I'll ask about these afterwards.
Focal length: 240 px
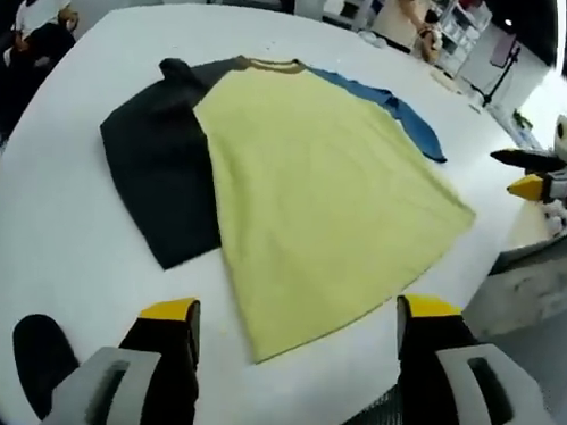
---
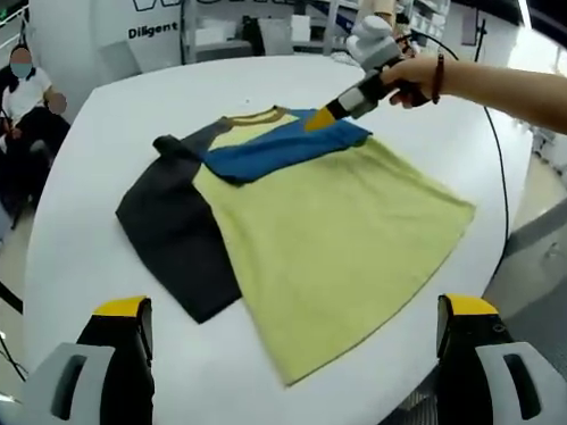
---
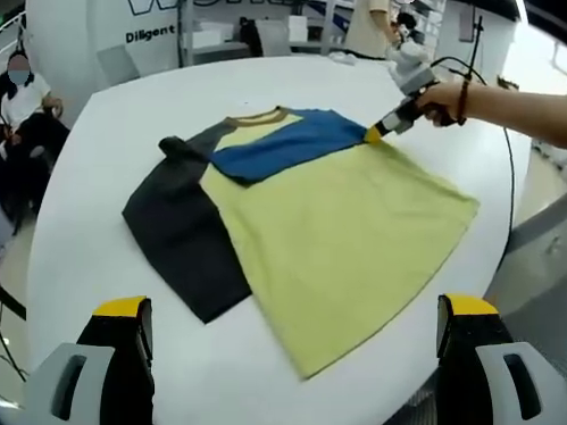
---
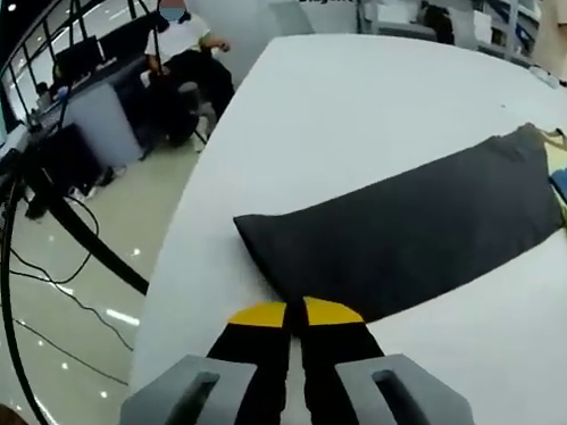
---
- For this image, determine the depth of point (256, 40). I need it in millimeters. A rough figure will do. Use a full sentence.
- Point (256, 40) sits 1756 mm from the camera.
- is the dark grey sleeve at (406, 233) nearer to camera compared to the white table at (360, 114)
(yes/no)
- yes
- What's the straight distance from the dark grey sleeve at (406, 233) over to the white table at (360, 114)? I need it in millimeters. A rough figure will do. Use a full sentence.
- A string stretched from the dark grey sleeve at (406, 233) to the white table at (360, 114) would measure 175 mm.
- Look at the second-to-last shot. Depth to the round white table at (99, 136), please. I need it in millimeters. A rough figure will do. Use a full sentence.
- The camera sees the round white table at (99, 136) at a depth of 414 mm.
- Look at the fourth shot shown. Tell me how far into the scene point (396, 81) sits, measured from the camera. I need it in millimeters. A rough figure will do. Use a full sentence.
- Judging by eye, point (396, 81) is 332 mm from the camera.
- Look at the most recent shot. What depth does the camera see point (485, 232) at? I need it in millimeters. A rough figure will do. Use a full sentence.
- Relative to the camera, point (485, 232) sits at a depth of 138 mm.
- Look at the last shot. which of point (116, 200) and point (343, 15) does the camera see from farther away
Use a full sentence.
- Of the two, point (116, 200) and point (343, 15), the farther is point (343, 15).
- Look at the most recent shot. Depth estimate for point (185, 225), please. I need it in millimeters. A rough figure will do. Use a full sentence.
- Seen from the camera, point (185, 225) lies at a depth of 188 mm.
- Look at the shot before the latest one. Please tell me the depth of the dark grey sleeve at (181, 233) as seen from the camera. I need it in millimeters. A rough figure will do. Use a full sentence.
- Seen from the camera, the dark grey sleeve at (181, 233) lies at a depth of 244 mm.
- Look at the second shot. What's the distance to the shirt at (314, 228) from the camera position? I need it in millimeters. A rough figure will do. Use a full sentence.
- The camera's distance to the shirt at (314, 228) comes out to 272 mm.
